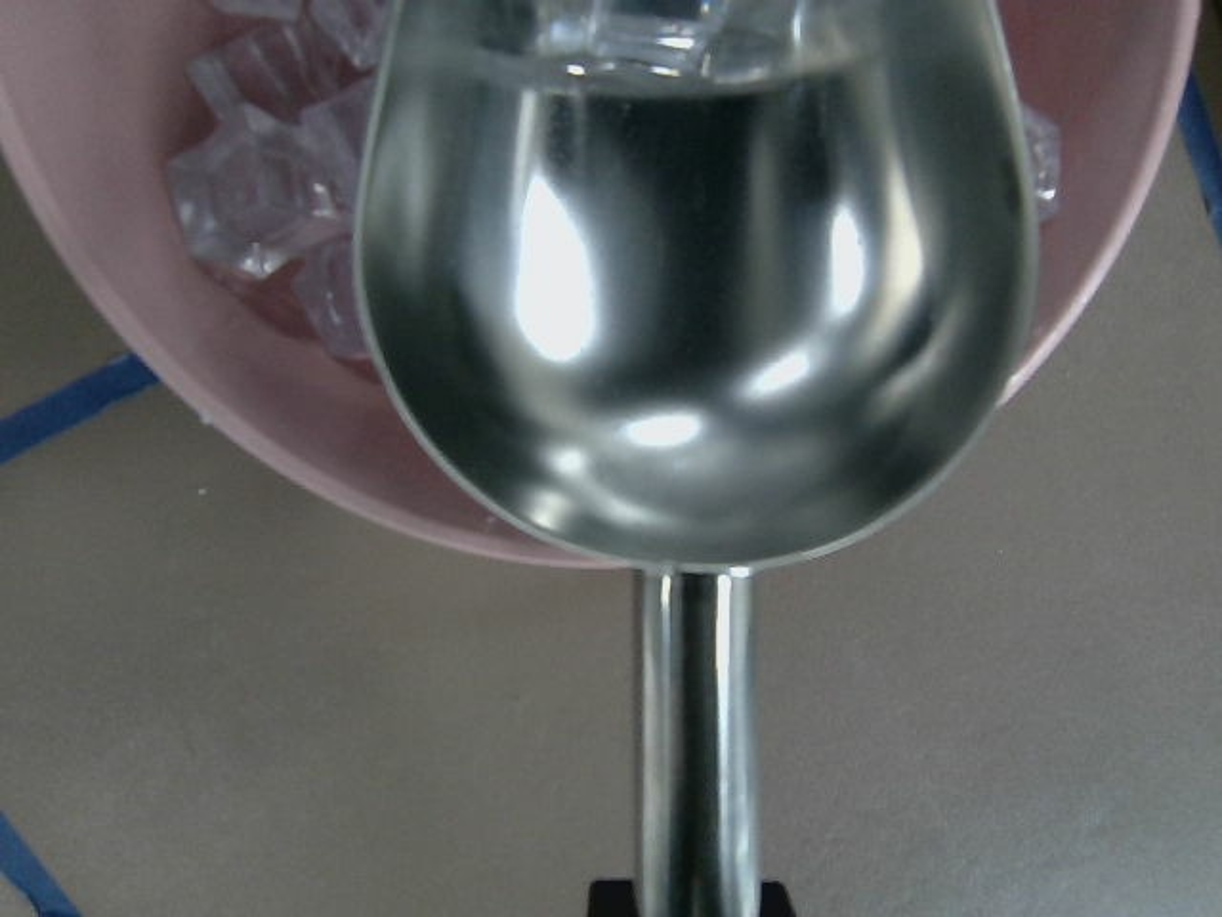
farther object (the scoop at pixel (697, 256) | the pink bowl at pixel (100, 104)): The pink bowl
